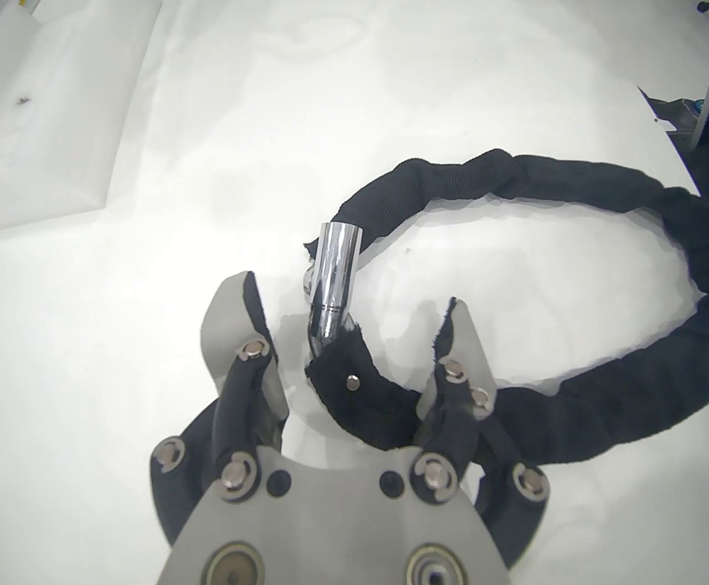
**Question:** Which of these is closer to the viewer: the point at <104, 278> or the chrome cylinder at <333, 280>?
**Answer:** Should be the chrome cylinder at <333, 280>.

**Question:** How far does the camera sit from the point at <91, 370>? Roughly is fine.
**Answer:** It's roughly 144 millimeters from the lens.

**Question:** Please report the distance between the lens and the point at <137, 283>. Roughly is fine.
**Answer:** The camera is 156 millimeters from the point at <137, 283>.

